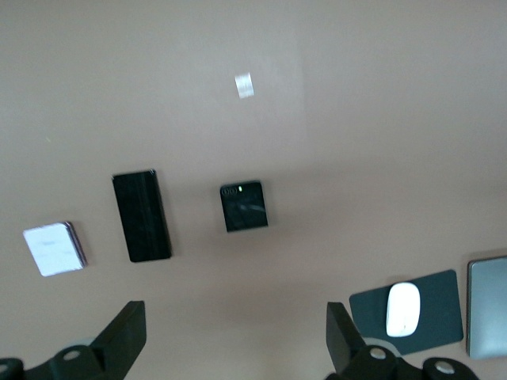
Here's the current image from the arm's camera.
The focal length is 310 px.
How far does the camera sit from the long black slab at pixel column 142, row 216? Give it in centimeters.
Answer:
52.1
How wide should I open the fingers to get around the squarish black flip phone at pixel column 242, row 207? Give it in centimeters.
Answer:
7.0
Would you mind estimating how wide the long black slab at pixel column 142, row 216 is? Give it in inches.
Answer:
2.9
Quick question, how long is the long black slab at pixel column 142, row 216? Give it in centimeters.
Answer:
15.8
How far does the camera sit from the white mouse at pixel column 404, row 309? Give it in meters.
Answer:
0.569
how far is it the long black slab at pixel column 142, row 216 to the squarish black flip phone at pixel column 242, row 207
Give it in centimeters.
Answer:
17.0
